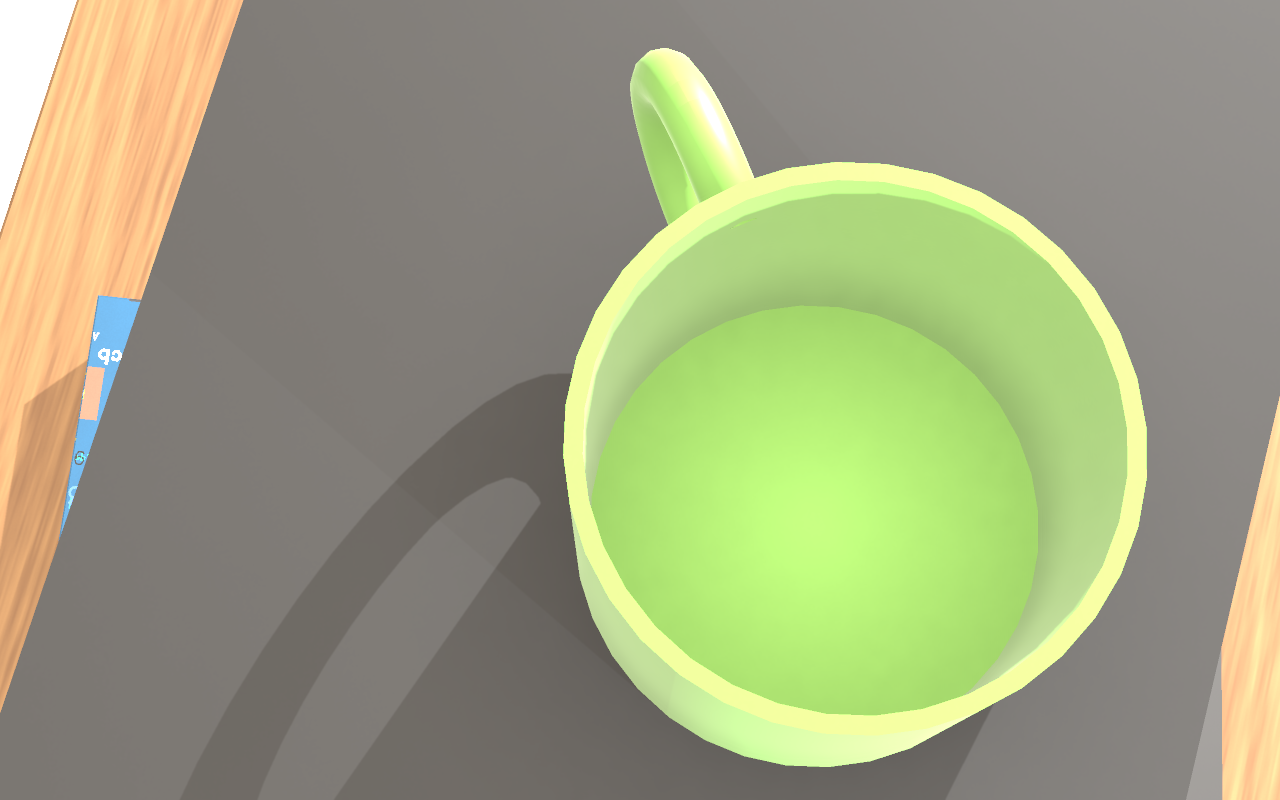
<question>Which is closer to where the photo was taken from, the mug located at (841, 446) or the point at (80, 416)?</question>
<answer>The mug located at (841, 446).</answer>
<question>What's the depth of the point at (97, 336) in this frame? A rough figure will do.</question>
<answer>Approximately 106 centimeters.</answer>
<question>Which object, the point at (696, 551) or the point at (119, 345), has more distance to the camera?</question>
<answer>The point at (119, 345).</answer>
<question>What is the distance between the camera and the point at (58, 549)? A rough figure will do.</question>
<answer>Approximately 44 centimeters.</answer>
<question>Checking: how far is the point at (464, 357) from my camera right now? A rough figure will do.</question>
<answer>Approximately 45 centimeters.</answer>
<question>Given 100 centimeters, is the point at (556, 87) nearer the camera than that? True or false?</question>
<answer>True.</answer>
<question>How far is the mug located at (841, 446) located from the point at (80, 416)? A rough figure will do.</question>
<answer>Approximately 68 centimeters.</answer>
